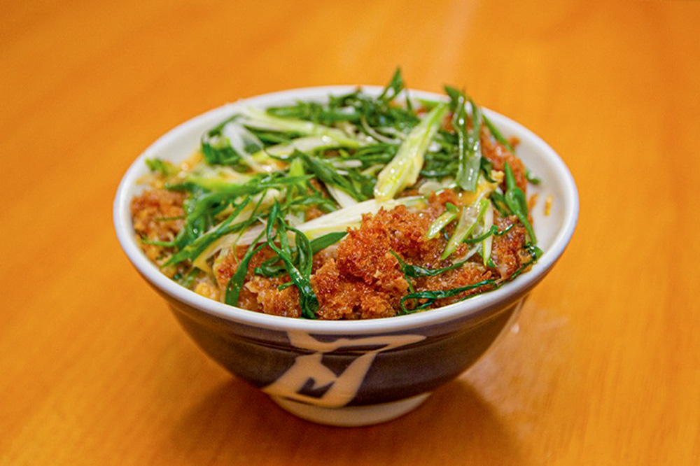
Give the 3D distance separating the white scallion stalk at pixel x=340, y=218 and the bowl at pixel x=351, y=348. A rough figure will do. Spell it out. Fifty-five millimetres
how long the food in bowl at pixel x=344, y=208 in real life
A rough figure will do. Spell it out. One hundred thirty-nine millimetres
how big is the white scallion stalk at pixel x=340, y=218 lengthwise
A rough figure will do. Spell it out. Sixty-six millimetres
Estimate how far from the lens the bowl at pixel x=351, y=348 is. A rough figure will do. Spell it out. Three hundred forty-nine millimetres
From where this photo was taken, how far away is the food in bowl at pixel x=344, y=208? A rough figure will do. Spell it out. Three hundred ninety-six millimetres
